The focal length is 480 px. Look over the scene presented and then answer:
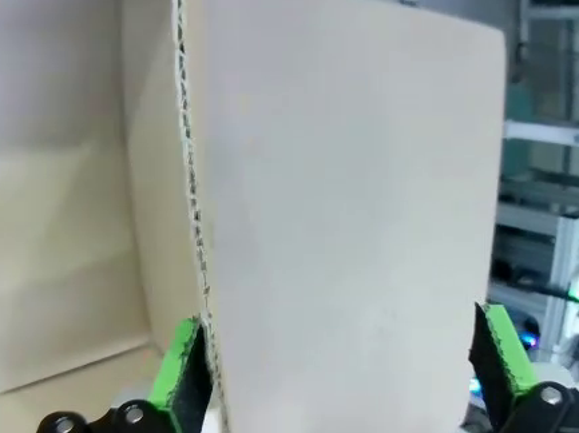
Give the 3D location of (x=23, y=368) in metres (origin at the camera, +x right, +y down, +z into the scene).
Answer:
(-0.177, 0.100, 0.278)

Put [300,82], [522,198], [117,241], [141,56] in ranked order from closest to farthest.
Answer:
[141,56] → [117,241] → [300,82] → [522,198]

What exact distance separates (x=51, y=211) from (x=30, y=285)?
4.9cm

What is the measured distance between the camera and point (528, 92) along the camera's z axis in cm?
203.7

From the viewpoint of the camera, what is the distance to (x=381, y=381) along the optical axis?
1.713 feet

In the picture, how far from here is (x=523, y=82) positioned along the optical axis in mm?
2051

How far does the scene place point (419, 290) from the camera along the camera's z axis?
20.87 inches

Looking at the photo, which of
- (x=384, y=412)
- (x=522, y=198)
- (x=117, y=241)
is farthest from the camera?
(x=522, y=198)

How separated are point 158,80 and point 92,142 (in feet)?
0.240

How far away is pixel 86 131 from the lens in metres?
0.281

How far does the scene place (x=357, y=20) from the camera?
40.0 centimetres

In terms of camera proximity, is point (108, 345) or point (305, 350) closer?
point (108, 345)

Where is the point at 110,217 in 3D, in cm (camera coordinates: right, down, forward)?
(-11.7, 0.1, 30.2)

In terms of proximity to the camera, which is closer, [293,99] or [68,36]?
[68,36]

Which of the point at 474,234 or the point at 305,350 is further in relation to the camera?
the point at 474,234

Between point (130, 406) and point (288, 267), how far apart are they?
0.310 meters

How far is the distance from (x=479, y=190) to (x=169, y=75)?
45.1 cm

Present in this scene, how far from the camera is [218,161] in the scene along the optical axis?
348 millimetres

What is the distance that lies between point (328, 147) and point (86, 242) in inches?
8.40

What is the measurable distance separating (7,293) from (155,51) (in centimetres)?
17.3

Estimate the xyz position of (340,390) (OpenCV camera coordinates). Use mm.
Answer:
(51, 182, 482)

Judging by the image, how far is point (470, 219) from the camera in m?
0.569

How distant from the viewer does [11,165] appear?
0.838 ft
